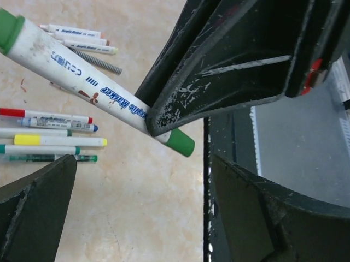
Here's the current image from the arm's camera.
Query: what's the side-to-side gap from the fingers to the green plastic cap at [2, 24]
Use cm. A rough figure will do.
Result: 4 centimeters to the left, approximately.
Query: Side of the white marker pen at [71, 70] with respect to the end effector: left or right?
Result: My answer: left.
